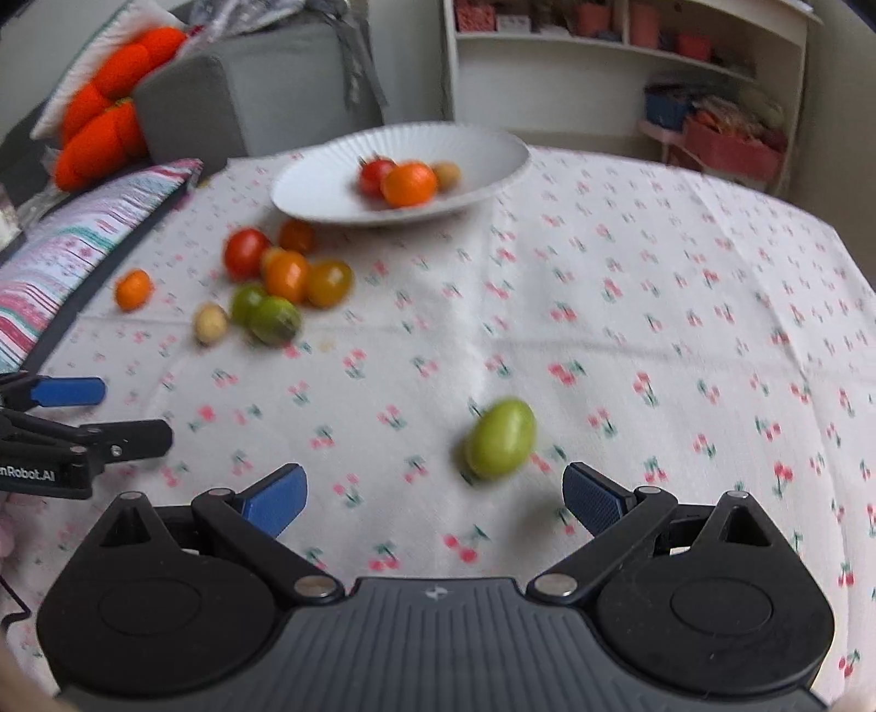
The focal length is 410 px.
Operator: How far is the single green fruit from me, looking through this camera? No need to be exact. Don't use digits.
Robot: sixteen centimetres
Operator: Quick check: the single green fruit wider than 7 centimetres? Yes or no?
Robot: no
